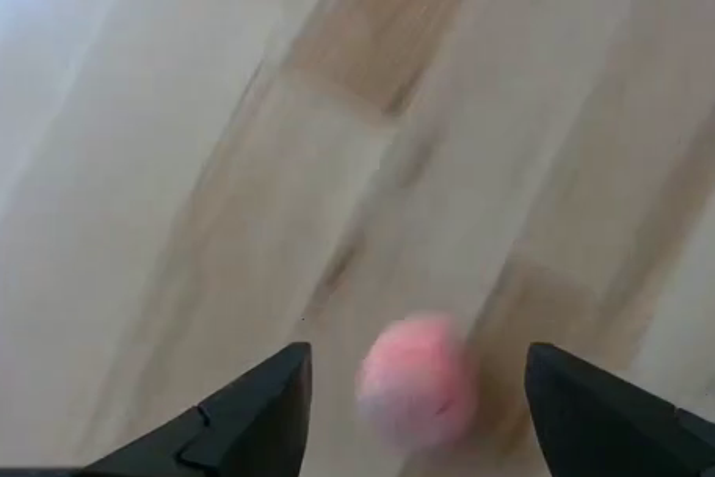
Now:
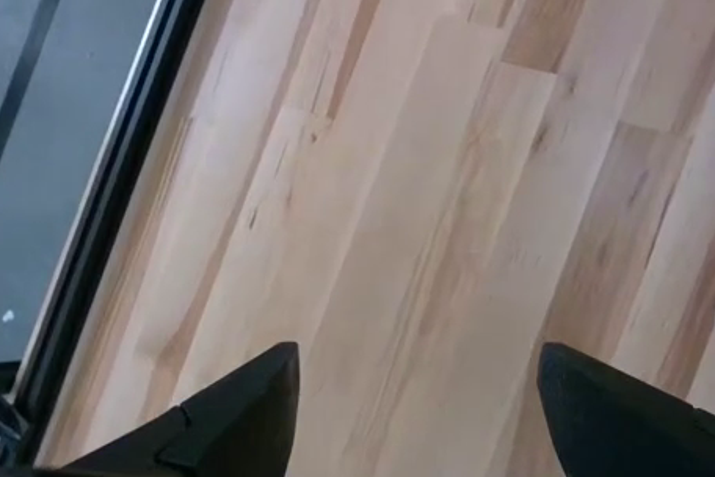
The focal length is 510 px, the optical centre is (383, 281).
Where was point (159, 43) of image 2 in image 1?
out of view
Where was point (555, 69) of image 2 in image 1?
[397, 110]
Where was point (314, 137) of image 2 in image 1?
out of view
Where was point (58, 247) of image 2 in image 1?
out of view
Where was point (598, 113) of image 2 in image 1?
[469, 232]
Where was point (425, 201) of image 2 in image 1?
[69, 366]
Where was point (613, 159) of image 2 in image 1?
[487, 340]
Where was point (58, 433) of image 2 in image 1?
out of view
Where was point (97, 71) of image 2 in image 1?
out of view
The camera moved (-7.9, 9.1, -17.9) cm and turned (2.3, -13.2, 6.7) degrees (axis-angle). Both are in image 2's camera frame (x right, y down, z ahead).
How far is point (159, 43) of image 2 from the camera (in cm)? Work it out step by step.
Match in image 1: out of view, so can't triangulate
Depth ≈ 38.5 cm
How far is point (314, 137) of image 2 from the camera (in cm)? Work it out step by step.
Match in image 1: out of view, so can't triangulate
Depth ≈ 36.2 cm
